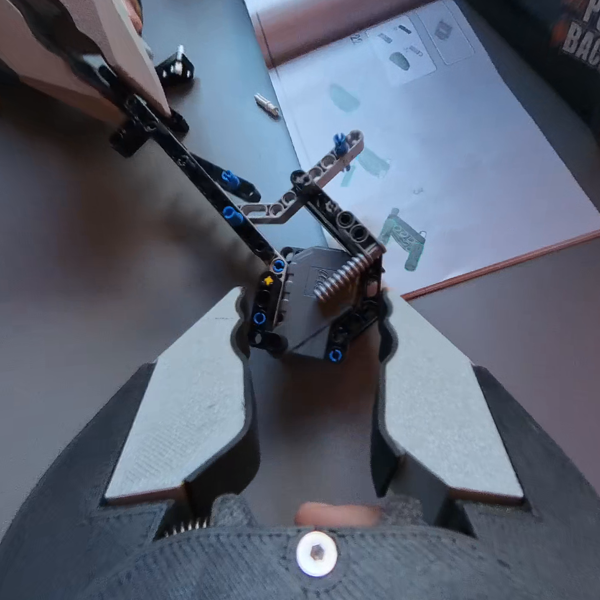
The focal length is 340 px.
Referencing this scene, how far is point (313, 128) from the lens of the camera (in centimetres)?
22.1

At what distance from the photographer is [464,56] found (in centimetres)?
21.2

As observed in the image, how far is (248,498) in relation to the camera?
149 mm

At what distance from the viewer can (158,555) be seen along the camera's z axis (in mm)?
48

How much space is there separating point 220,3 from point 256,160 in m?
0.175

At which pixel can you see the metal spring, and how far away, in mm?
[341,275], 134 mm

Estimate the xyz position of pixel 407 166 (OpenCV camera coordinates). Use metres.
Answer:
(0.062, -0.074, 0.194)

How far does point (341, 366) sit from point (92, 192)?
21.7cm

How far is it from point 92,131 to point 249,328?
9.47 inches

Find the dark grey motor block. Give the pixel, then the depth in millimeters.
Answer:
(309, 291), 139 millimeters

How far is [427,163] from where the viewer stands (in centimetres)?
19.2

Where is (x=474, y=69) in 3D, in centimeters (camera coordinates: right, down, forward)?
(10.5, -13.7, 20.7)

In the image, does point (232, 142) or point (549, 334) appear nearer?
point (549, 334)

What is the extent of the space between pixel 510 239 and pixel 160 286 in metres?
0.192

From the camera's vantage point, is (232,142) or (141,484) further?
(232,142)

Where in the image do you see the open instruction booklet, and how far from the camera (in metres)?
[457, 147], 0.191 metres

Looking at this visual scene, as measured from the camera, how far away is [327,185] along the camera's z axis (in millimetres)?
201

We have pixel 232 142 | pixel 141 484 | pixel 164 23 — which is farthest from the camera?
pixel 164 23

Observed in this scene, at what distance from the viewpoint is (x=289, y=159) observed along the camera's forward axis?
0.219 metres

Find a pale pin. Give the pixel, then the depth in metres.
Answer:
(267,105), 0.234 metres

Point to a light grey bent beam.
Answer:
[283, 209]

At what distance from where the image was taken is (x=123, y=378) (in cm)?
18.8
